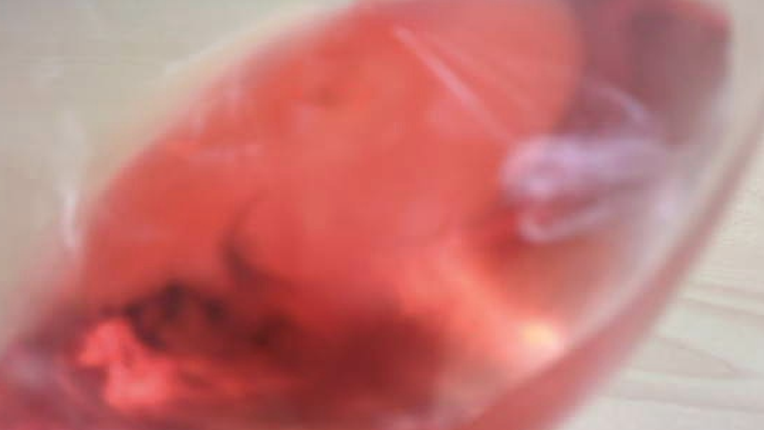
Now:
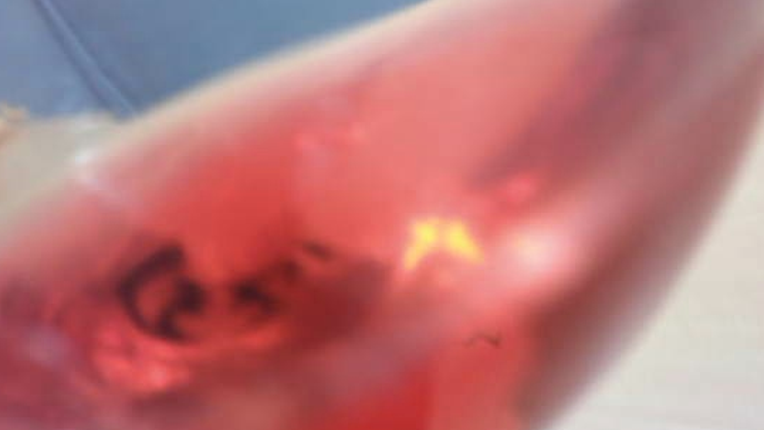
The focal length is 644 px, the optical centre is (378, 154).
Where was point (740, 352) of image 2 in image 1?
out of view
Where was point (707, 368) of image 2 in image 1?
[741, 237]
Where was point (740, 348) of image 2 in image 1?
out of view
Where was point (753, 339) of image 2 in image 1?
out of view
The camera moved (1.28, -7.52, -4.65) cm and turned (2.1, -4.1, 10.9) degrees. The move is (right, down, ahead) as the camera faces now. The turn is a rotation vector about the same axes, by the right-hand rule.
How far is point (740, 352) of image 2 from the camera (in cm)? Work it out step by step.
Same point in image 1: out of view, so can't triangulate
Depth by eye: about 26.1 cm
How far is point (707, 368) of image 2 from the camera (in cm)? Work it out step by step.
Same point in image 1: (741, 237)
Lens distortion: small
With the camera's turn undone = (741, 237) rotated by (-2.1, 4.1, -10.9) degrees = (818, 187)
Parallax in y = 187 - 368 = -181 px
Pixels from centre = 187 - 154 = 33 px
Depth = (focal length * move down - pixels from centre * move ahead) / parallax = (644 * (-7.52) - 33 * (-4.65)) / (-181) = (-4842.88 - (-153.45)) / (-181) = -4689.43 / (-181) = 25.9 cm
